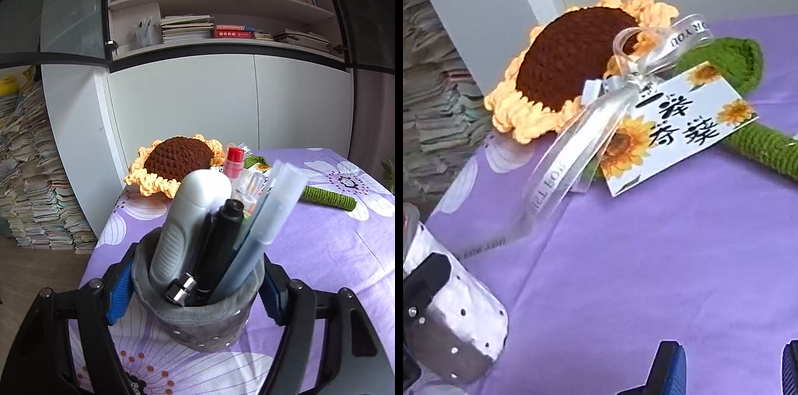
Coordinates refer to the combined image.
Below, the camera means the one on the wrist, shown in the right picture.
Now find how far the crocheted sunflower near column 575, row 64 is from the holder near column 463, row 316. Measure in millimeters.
230 millimeters

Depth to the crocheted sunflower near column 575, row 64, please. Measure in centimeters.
37.8 centimeters

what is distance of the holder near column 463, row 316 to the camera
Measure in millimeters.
246 millimeters

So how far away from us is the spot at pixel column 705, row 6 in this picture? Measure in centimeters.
65.5 centimeters

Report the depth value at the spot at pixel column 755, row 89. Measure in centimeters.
34.0 centimeters

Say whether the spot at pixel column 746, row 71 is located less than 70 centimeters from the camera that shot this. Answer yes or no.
yes

